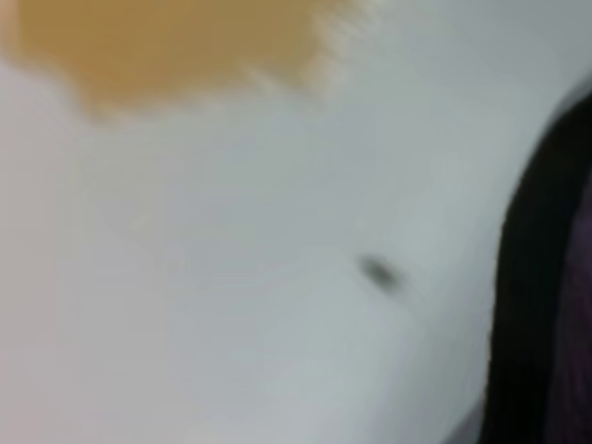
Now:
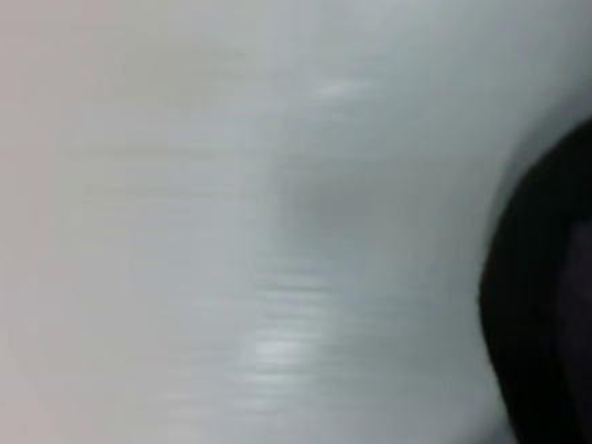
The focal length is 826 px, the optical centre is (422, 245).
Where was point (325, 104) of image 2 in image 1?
out of view
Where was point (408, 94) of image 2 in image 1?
out of view
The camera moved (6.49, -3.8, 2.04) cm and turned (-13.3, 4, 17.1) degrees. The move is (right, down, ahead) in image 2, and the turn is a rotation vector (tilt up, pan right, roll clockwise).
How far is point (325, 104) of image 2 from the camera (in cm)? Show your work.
Match in image 1: out of view, so can't triangulate
Depth by eye: about 10.7 cm
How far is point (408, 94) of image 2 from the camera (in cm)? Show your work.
Match in image 1: out of view, so can't triangulate
Depth by eye: about 10.7 cm
